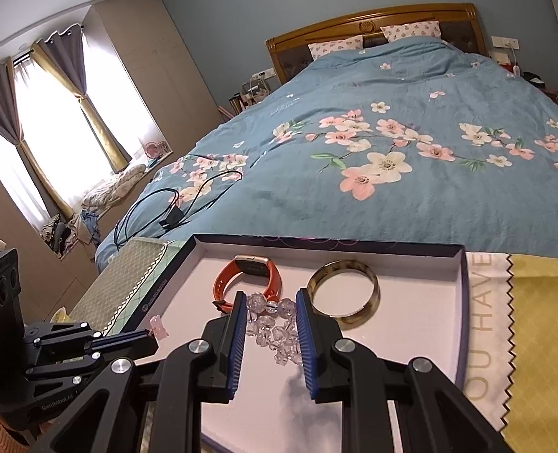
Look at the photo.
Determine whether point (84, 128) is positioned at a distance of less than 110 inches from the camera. Yes.
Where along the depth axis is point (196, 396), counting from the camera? 2.3 inches.
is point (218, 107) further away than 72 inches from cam Yes.
